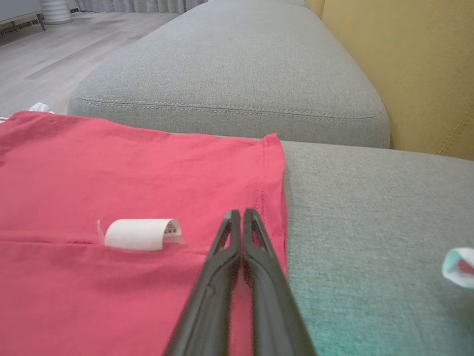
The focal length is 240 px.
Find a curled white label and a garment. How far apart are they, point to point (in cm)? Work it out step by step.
Curled white label: pixel (140, 233), depth: about 10.9 cm
Garment: pixel (46, 172), depth: about 16.1 cm
Gap across the image: about 9.2 cm
Depth gap = 16.1 - 10.9 = 5.2 cm
Straight-line distance = sqrt(gap across the image^2 + depth gap^2) = sqrt(9.2^2 + 5.2^2) = 10.6 cm
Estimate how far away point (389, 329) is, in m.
0.104
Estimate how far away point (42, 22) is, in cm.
213.9
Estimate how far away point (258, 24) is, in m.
0.612
